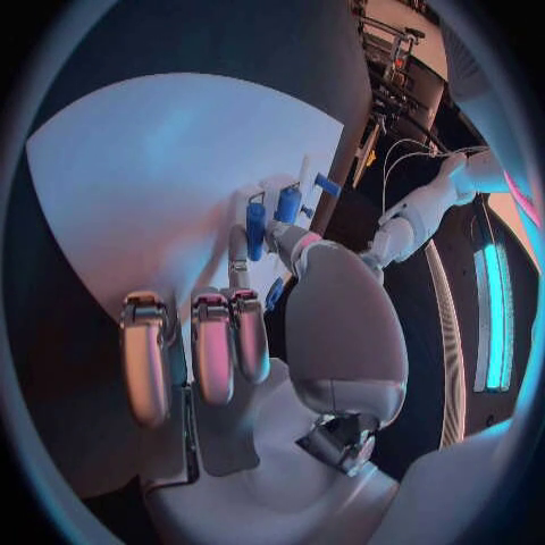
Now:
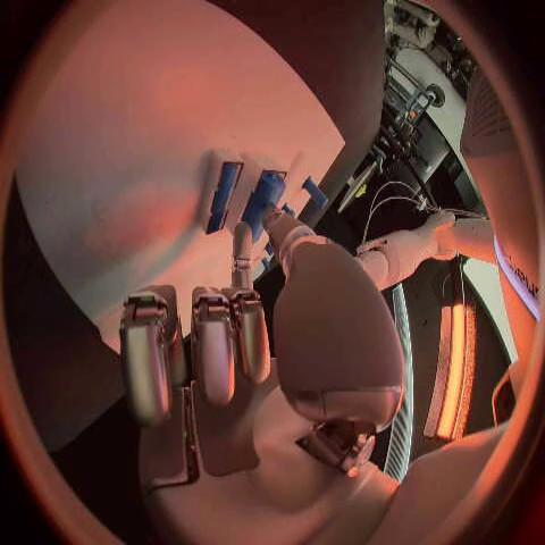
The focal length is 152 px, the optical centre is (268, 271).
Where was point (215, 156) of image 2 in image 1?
[240, 195]
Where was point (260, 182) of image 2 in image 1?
[280, 200]
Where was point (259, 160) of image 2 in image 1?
[275, 182]
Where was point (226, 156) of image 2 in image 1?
[249, 191]
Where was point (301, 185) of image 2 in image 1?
[313, 183]
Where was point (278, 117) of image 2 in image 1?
[280, 138]
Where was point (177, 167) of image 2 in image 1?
[210, 216]
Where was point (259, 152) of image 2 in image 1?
[271, 175]
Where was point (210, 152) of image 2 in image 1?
[234, 193]
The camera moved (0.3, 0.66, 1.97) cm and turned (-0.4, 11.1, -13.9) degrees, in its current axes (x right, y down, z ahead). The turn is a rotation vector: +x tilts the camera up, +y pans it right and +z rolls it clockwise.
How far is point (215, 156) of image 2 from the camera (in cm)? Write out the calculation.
Match in image 1: (240, 195)
Lens distortion: too large to triangulate
Depth ≈ 8.8 cm
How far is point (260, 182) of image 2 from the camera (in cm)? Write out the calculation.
Match in image 1: (280, 200)
Lens distortion: too large to triangulate
Depth ≈ 11.7 cm
